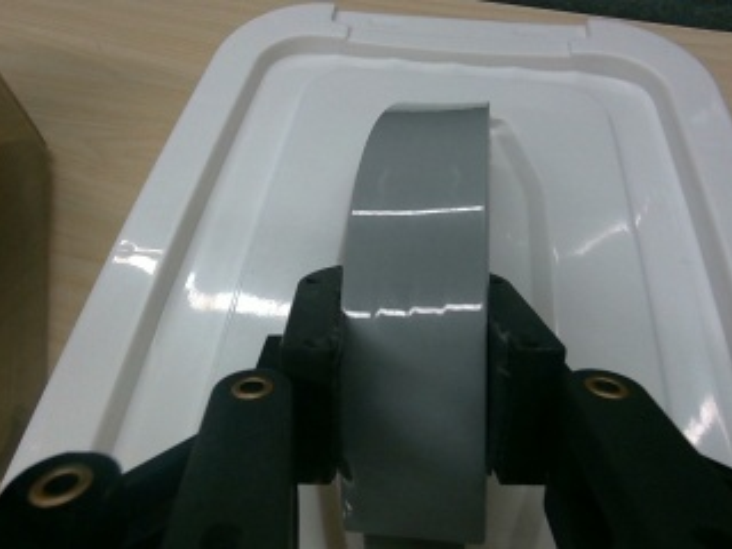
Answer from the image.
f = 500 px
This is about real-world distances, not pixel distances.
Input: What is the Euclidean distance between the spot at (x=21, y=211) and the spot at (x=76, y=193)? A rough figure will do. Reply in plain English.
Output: The segment joining the spot at (x=21, y=211) and the spot at (x=76, y=193) has a length of 25 mm.
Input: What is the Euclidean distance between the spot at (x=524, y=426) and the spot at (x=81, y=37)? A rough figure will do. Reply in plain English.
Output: The segment joining the spot at (x=524, y=426) and the spot at (x=81, y=37) has a length of 355 mm.
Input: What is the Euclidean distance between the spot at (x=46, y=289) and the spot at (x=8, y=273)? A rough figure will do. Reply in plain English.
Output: The segment joining the spot at (x=46, y=289) and the spot at (x=8, y=273) has a length of 18 mm.
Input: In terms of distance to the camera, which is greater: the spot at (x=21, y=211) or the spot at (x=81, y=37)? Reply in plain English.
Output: Checking the spot at (x=21, y=211) against the spot at (x=81, y=37), the farther from the camera turns out to be the spot at (x=81, y=37).
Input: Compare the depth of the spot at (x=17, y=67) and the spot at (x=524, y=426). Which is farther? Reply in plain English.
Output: For the spot at (x=17, y=67) versus the spot at (x=524, y=426), the deeper object is the spot at (x=17, y=67).
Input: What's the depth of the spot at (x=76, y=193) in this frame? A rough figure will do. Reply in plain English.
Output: In this image, the depth of the spot at (x=76, y=193) is roughly 239 mm.
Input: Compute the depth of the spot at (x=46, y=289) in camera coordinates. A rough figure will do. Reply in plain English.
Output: Looking through the camera, the spot at (x=46, y=289) is about 211 mm away.
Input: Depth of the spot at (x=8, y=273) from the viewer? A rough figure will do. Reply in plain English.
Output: The estimated depth of the spot at (x=8, y=273) from the camera is 210 mm.
